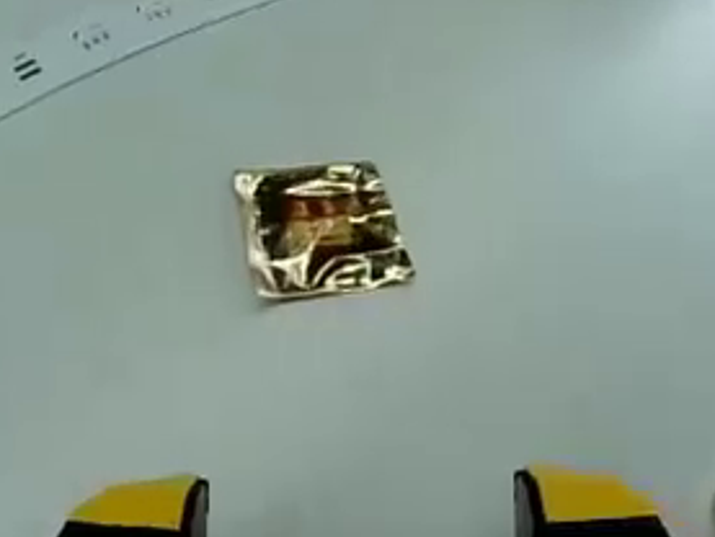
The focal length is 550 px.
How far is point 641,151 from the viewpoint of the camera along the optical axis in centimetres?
30.0

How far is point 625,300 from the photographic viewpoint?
23.1 cm

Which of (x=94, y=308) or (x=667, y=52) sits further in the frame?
(x=667, y=52)

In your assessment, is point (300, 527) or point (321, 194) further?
point (321, 194)

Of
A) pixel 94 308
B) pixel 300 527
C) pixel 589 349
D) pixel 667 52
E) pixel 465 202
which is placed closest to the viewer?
pixel 300 527

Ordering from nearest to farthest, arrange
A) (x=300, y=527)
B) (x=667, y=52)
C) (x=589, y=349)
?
1. (x=300, y=527)
2. (x=589, y=349)
3. (x=667, y=52)

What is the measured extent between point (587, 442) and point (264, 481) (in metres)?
0.119

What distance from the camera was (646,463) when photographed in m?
0.187

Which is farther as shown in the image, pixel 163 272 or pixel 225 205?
pixel 225 205

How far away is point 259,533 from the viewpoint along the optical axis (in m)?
0.153

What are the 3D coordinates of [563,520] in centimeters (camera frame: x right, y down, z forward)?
(3.6, 4.5, 8.4)

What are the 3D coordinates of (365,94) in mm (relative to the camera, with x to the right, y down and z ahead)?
(4, -90, 273)

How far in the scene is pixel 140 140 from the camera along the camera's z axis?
22.8 centimetres

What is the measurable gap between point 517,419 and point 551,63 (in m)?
0.251

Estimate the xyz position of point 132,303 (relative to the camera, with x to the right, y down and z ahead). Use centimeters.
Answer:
(-8.1, 1.4, 18.6)

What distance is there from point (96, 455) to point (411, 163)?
18.2cm

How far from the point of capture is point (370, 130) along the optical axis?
0.258 m

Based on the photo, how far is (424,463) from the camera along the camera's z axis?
0.575 feet

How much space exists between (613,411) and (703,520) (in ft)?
0.218

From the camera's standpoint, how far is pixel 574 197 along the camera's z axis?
262mm

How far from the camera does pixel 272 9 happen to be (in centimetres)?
30.4

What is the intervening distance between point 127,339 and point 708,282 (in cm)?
27.7

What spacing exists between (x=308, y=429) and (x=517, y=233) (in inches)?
5.11
